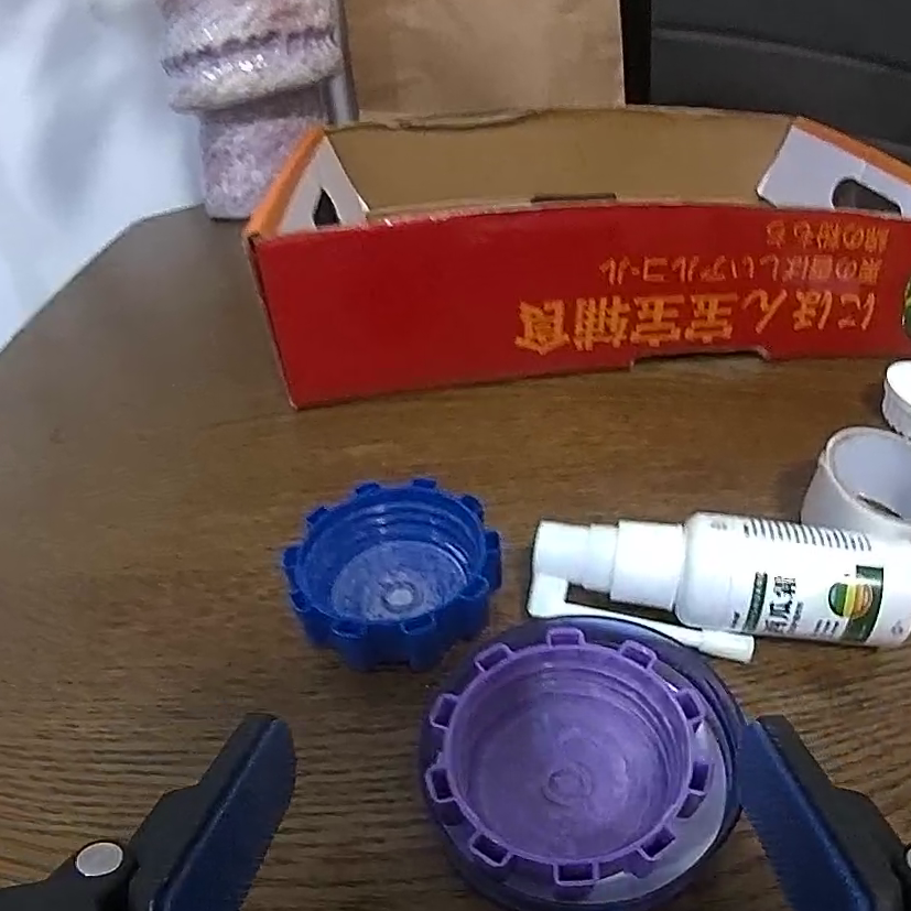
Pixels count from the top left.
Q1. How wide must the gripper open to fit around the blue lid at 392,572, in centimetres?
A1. I'd put it at 5.1cm.

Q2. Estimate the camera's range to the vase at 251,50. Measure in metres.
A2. Roughly 0.334m.

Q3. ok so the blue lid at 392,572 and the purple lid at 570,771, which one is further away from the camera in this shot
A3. The farther one is the blue lid.

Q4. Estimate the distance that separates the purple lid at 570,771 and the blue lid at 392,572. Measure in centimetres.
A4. Around 7.0cm, point to point.

